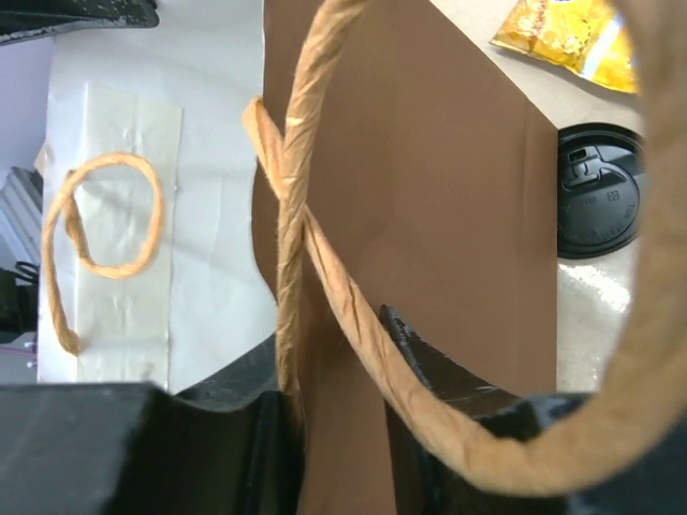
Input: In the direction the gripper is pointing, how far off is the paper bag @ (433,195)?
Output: Around 49 mm to go.
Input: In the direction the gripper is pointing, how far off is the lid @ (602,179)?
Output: Around 150 mm to go.
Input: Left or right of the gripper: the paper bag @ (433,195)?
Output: Looks like right.
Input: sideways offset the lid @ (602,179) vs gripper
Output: Around 176 mm right.
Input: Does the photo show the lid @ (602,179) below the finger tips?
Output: No.
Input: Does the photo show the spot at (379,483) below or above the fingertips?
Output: In the photo, the spot at (379,483) is below the fingertips.
